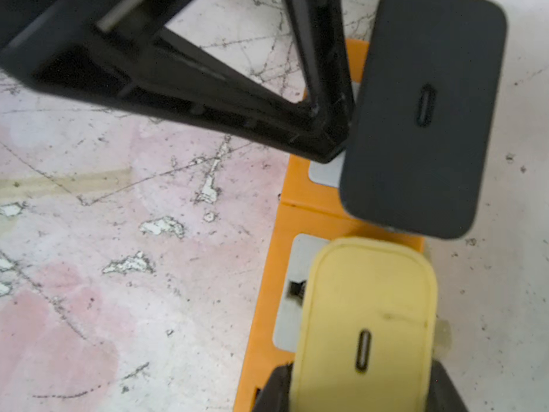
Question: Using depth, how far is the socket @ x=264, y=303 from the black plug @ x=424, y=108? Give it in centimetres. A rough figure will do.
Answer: 8 centimetres.

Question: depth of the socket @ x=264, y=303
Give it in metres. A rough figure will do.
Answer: 0.13 metres.

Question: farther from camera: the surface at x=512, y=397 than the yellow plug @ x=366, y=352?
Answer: Yes.

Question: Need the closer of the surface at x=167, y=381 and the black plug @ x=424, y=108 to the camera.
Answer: The black plug @ x=424, y=108.

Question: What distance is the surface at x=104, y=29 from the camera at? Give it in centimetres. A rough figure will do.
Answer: 7 centimetres.

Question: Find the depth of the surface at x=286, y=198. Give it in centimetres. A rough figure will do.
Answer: 13 centimetres.

